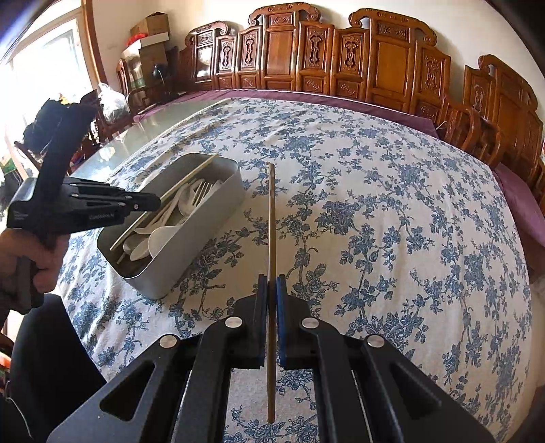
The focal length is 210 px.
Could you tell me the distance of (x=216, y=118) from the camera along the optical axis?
0.559 m

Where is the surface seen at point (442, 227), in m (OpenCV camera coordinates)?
(0.261, -0.004, 0.241)

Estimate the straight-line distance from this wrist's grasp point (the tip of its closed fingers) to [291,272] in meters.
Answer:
0.099

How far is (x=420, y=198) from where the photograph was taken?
0.921 feet

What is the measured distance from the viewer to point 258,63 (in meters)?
1.119

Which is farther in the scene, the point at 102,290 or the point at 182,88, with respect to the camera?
the point at 182,88

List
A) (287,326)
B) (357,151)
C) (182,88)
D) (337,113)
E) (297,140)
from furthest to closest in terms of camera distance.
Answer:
(182,88) → (337,113) → (297,140) → (357,151) → (287,326)

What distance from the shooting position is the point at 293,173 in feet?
1.104

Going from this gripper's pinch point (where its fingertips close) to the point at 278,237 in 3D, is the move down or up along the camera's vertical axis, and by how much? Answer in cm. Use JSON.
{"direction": "up", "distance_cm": 2.8}

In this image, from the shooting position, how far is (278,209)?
287 millimetres

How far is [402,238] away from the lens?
238mm

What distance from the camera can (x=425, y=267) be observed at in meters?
0.207

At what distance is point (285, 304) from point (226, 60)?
1.770 m

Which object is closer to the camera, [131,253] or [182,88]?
[131,253]

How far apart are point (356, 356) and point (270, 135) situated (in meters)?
0.454

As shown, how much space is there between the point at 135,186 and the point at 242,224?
27.6cm

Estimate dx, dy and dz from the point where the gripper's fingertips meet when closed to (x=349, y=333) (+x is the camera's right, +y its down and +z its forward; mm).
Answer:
(75, 63, 46)

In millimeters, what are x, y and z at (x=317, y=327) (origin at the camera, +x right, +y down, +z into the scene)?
(18, 39, 76)

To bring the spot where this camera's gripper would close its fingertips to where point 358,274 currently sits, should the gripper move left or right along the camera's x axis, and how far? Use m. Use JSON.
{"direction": "right", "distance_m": 0.095}

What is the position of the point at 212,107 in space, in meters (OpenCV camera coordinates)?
(-0.212, -0.439, 0.639)

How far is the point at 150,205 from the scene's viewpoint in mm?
211

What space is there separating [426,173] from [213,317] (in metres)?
0.445

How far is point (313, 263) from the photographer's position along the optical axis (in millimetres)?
230

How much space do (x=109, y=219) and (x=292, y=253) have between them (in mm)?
192

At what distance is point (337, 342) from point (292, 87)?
143.5 centimetres

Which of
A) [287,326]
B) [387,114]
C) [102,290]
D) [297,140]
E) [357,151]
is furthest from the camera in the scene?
[387,114]

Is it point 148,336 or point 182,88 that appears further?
point 182,88
